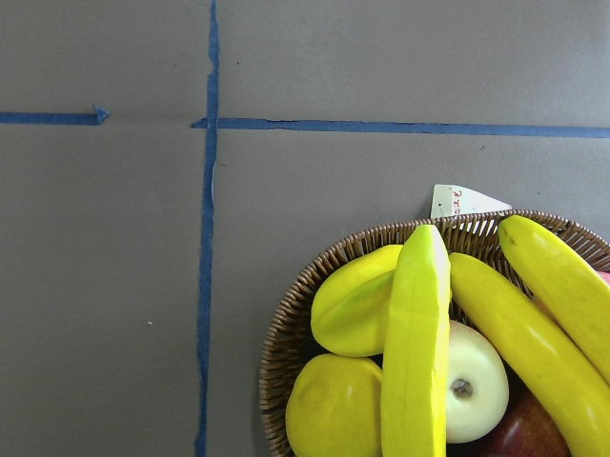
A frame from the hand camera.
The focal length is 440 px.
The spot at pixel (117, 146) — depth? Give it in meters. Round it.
approx. 0.37 meters
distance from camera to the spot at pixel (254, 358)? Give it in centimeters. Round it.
approx. 35 centimeters
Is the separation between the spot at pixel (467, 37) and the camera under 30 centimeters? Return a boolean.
false
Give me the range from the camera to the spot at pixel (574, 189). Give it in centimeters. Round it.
approx. 40 centimeters
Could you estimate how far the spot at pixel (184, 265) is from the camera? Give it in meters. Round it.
approx. 0.36 meters
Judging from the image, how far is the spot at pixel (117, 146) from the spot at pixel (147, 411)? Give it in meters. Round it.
approx. 0.21 meters
